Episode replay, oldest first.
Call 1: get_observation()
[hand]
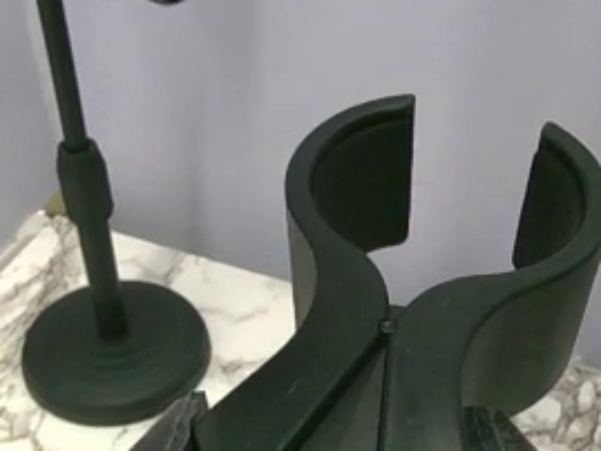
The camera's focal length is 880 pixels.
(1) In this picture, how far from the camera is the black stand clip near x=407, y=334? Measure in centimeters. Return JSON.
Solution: {"value_cm": 13.9}
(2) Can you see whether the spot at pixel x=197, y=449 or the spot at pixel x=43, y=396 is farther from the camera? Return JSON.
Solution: {"value": "spot at pixel x=43, y=396"}
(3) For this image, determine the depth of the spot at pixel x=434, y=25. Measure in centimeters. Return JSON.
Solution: {"value_cm": 49.2}
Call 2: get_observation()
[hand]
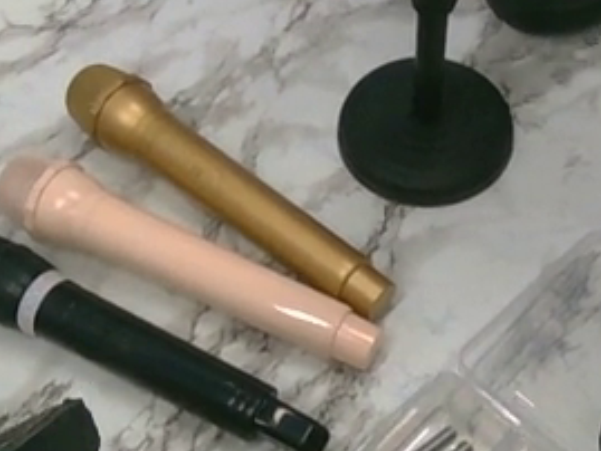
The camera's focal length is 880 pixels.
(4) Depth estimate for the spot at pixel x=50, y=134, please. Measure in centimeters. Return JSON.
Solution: {"value_cm": 58.2}
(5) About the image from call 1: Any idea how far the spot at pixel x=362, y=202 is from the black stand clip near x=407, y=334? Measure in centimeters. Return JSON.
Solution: {"value_cm": 5.5}
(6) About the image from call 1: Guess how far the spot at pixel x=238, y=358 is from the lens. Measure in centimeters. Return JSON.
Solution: {"value_cm": 54.2}
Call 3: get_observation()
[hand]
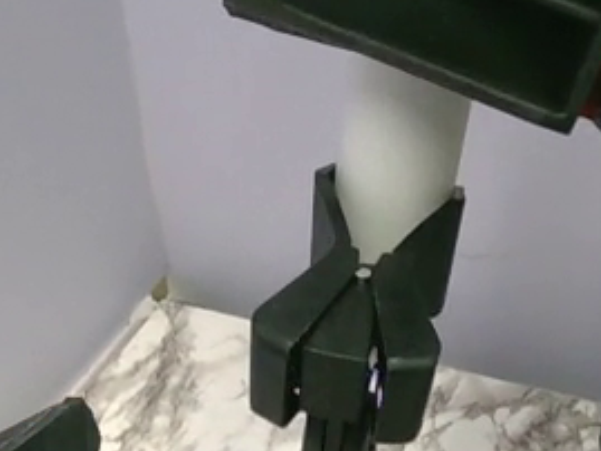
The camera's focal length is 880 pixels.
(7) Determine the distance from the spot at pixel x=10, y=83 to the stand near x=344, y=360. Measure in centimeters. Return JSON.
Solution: {"value_cm": 40.8}
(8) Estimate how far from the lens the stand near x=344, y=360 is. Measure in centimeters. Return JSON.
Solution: {"value_cm": 19.3}
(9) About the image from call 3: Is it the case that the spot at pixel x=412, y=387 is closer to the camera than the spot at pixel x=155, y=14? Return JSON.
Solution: {"value": true}
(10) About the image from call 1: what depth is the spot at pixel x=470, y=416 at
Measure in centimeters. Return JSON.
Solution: {"value_cm": 13.1}
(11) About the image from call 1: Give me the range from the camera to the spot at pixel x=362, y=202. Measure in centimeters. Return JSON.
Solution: {"value_cm": 18.9}
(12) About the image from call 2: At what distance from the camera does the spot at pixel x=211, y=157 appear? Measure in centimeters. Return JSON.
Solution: {"value_cm": 52.0}
